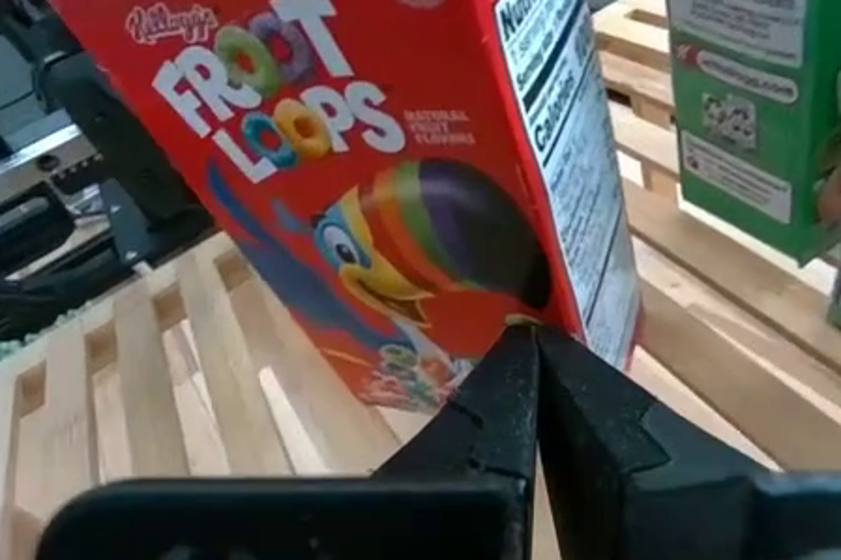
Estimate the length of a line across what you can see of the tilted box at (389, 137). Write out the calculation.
Actual size ≈ 7.9 cm
Edges: (180, 173), (605, 101)
Size in the image = √((605 − 180)² + (173 − 101)²) = 431 px
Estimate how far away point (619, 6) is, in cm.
30.7
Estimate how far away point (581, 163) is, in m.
0.10
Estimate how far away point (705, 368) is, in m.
0.15
